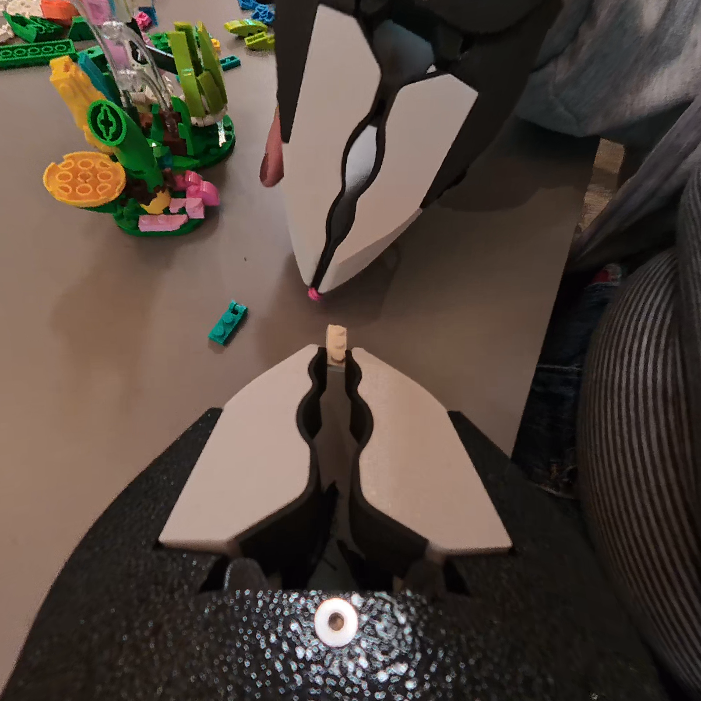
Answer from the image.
the small tan plate @ column 336, row 342 depth estimate (inches): 5.7
the grey table @ column 48, row 367 observed depth (inches): 5.7
the green flower build @ column 130, row 139 camera distance (inches): 5.8
depth to the surface at column 625, row 24 (inches): 7.7
direct distance the surface at column 650, row 606–the surface at column 700, row 569 (inches): 1.2
distance between the grey table @ column 48, row 367 and the small tan plate @ column 336, row 342 (inches): 5.0
the teal plate @ column 227, row 322 camera range (inches): 6.4
the surface at column 590, row 302 distance to camera (inches): 11.9
